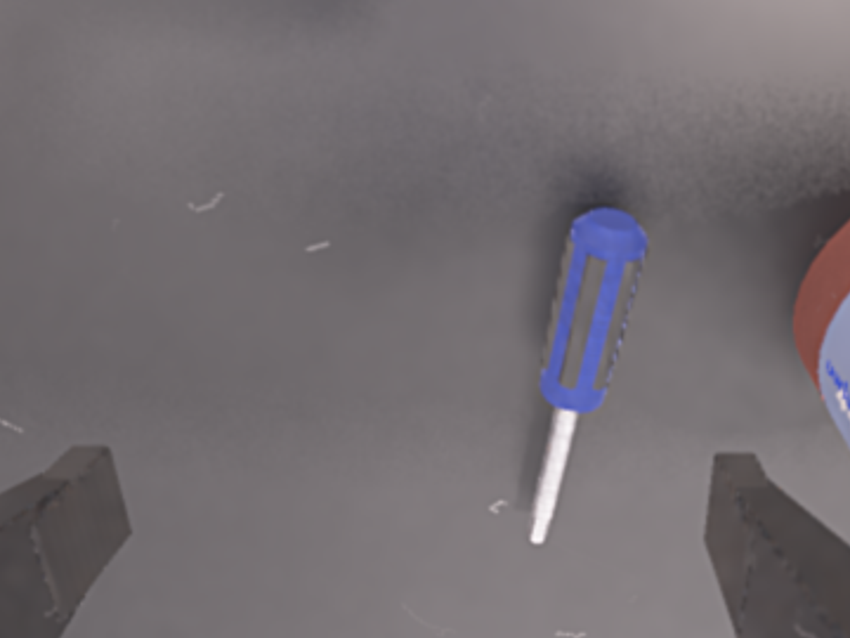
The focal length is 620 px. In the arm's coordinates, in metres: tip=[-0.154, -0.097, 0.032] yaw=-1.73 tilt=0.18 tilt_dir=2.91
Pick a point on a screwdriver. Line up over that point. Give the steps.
Screwdriver: at (584, 334)
Going straight down, the gripper lands at: (451, 303)
Offset right in the picture ≈ 0.030 m
Offset up in the picture ≈ 0.005 m (measured parallel to the ground, though from here the point appears below the landing spot)
Picture right, in the arm's axes = (cos(yaw), sin(yaw)) = (cos(-1.73), sin(-1.73)) = (-0.159, -0.987)
Picture up, in the arm's axes = (-sin(yaw), cos(yaw)) = (0.987, -0.159)
Move = offset right × picture right + offset up × picture up = 0.030 × (-0.159, -0.987) + 0.005 × (0.987, -0.159) = (0.000, -0.030) m
Goal = tip + move = (-0.154, -0.097) + (0.000, -0.030) = (-0.154, -0.127) m
Distance to move = √(0.000² + (-0.030)²) = 0.030 m
Lined up already (within 0.02 m)? 0.030 ≥ 0.02, so no
